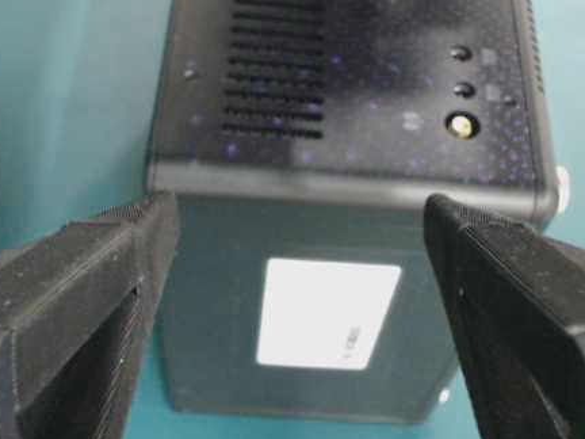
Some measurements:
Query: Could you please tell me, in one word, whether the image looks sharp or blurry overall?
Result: Blurry
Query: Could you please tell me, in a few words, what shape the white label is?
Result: Roughly rectangular, slightly slanted
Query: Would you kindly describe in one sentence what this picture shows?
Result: Two dark gripper fingers are positioned on either side of a dark, box-like device with a slotted top and a white label on its front, set against a blue-green surface.
Query: Compare the box at pixel [350, 63] with the spot at pixel [397, 332]: which one is closer to the camera? Tell me briefly.
Result: The nearer one is the box at pixel [350, 63].
Query: How far into the scene is the spot at pixel [263, 237], counting from the camera? Tell me briefly.
Result: Close to 0.264 metres.
